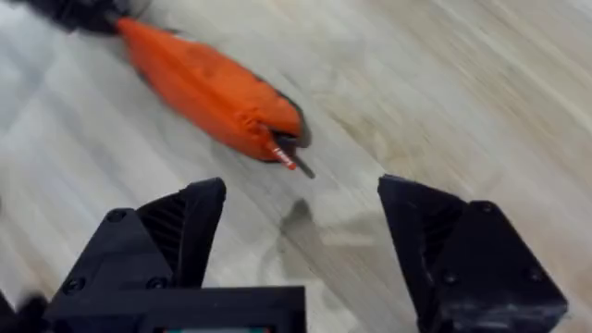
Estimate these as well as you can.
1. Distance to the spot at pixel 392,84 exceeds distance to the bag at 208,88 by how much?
Roughly 65 mm.
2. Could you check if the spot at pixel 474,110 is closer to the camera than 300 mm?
No.
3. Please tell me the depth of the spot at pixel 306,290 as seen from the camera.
Roughly 376 mm.
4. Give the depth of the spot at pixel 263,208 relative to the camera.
Roughly 394 mm.
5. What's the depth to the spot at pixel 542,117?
Roughly 365 mm.
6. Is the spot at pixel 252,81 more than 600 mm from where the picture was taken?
No.
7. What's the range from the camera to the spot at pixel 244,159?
Roughly 404 mm.
